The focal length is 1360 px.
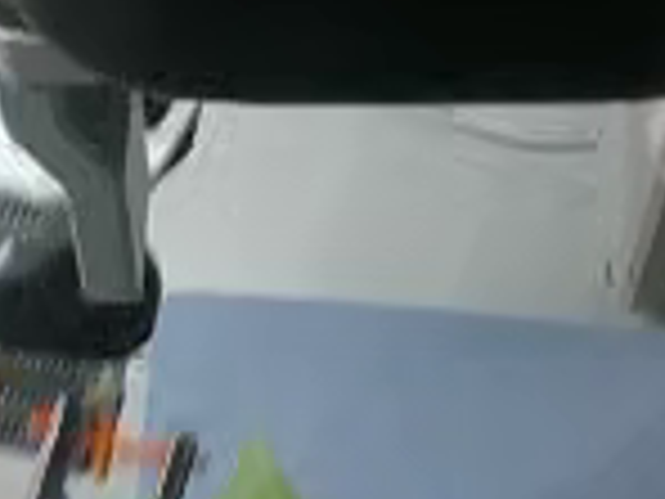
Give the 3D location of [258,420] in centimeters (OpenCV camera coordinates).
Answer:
(-5.8, 13.3, 106.6)

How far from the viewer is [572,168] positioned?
141.0cm

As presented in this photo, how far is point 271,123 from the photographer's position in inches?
53.27

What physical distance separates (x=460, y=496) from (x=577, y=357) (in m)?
0.226

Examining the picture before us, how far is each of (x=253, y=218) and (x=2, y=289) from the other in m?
0.912

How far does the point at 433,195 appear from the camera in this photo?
1.388m

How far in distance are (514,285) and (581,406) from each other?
11.41 inches

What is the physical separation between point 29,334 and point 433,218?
37.40 inches

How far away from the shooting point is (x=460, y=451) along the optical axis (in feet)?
3.517

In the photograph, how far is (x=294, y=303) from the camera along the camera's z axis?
1.200 meters

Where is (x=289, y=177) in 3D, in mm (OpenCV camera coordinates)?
(-43, -72, 1366)

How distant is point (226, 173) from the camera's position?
1355 mm

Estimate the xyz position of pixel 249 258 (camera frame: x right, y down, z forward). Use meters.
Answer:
(-0.083, 0.009, 1.365)

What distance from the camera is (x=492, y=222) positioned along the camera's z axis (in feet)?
4.605

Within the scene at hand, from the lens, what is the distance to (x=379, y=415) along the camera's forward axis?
42.98 inches

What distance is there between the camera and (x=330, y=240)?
1373 mm

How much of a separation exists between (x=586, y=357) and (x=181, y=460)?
95.0 cm

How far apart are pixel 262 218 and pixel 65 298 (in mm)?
912
